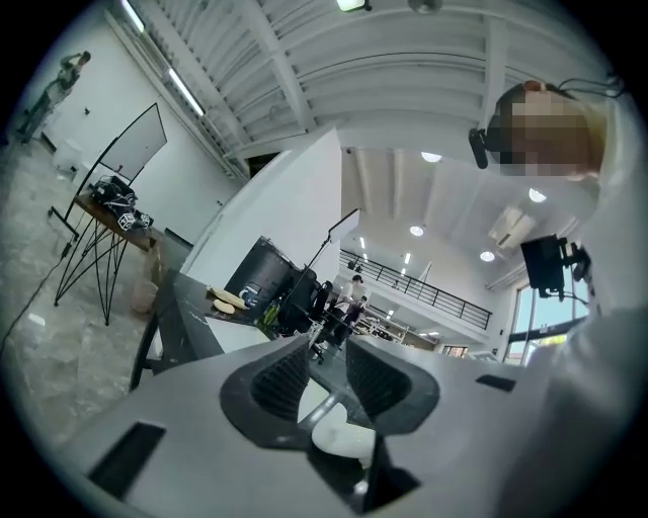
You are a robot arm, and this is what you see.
Measured from the camera, the point at 272,185 is 1140 mm away.
In the real scene, the point at 321,122 and the point at 272,185 are separated by 1358 mm, point to point.
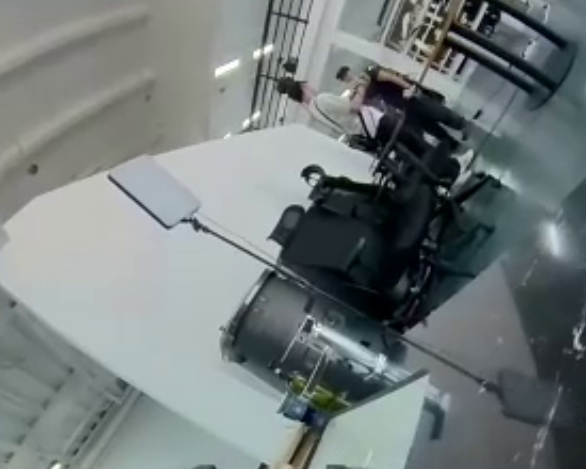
Measured from the camera, the point at 171,254 is 2136 mm away.
In the real scene, the point at 28,73 and the point at 248,43 are separated by 4356 mm, point to point.
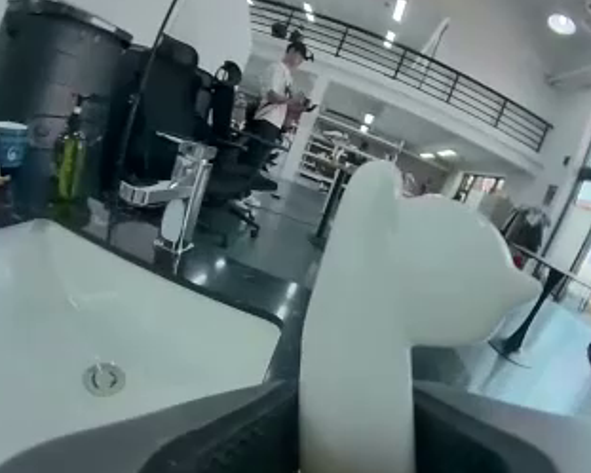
Measured from the camera, the point at 580,109 is 3810 mm away.
In the real scene, the point at 580,109 and the point at 204,304 are separated by 7243 mm, point to point.
